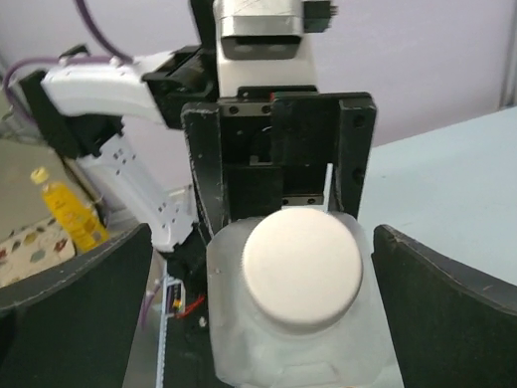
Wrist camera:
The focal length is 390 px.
- In the image, which direction should the bottle near 86,232 be nudged to increase its distance from the white cap near 301,255, left or right?
- left
- From the viewpoint of someone looking back toward the camera, is the white cap near 301,255 right of the bottle near 86,232?
- no
- Does the bottle near 86,232 fail to be farther from the lens than the white cap near 301,255?
- no
- When rendering a z-buffer whose values increase with distance from the camera, which has the larger value, the white cap near 301,255 or the bottle near 86,232?
- the bottle
